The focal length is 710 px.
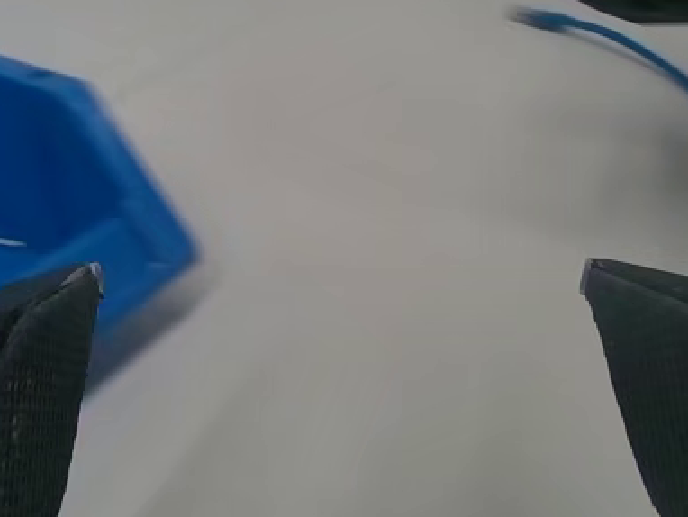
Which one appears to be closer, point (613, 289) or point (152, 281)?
point (613, 289)

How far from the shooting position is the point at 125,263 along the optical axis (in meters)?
0.21

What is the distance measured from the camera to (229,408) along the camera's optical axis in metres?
0.21

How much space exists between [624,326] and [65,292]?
0.237ft

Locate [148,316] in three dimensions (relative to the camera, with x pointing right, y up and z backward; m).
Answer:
(-0.067, -0.020, -0.240)

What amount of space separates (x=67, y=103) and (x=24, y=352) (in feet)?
0.51

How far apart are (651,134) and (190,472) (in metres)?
0.26

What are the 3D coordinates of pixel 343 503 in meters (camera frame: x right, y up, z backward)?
(-0.001, -0.061, -0.181)

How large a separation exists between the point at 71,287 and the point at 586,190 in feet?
0.83

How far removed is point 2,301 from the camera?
7.9cm

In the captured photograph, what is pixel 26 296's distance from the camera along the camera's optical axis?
0.267 ft

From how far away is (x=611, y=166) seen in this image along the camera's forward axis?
0.32m

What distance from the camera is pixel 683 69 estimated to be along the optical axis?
385 millimetres

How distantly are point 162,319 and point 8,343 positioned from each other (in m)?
0.17

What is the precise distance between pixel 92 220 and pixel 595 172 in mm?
209

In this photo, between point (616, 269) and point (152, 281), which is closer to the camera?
point (616, 269)

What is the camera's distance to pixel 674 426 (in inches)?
3.29

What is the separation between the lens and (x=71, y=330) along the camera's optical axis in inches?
3.52

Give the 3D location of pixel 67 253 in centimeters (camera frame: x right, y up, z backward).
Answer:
(-7.9, 0.1, -19.7)

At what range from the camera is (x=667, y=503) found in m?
0.09
